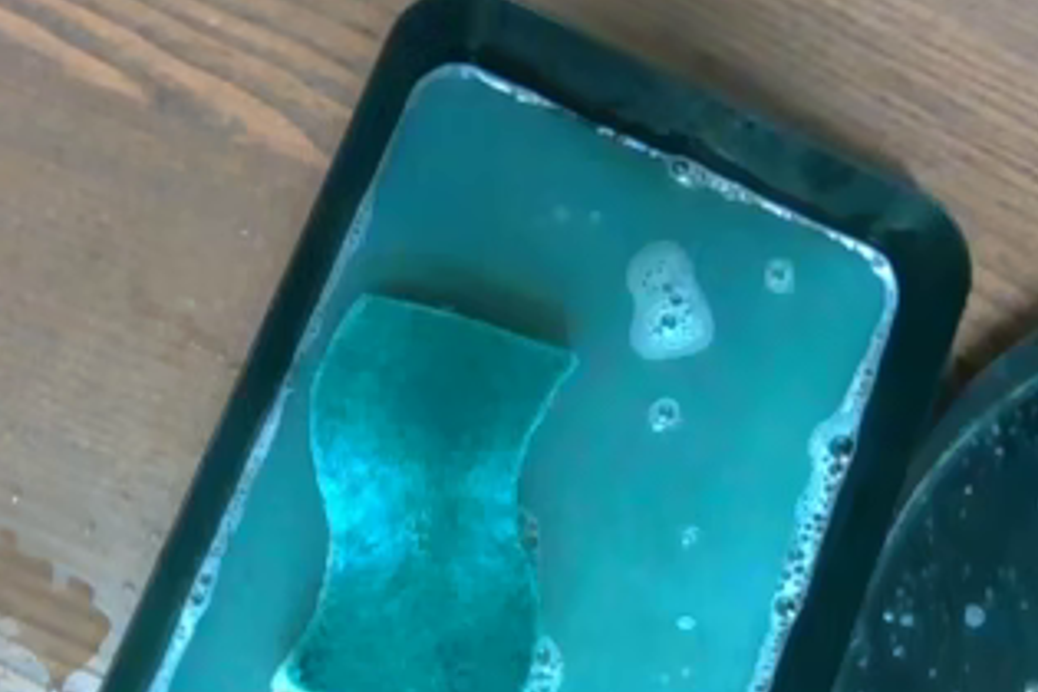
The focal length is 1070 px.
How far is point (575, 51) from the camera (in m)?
0.322
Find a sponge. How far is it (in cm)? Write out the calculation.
Location: (416, 515)
Edges: (322, 506), (525, 527)
Span in pixels = √((525 - 322)² + (527 - 506)²) = 204 px
Real span ≈ 5.8 cm
Depth = focal length · real span / span in pixels = 1070 · 5.8 / 204 = 30.4 cm
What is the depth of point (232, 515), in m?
0.312
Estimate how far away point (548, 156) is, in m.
0.338
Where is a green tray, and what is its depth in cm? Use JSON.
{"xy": [927, 219], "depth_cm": 33.1}
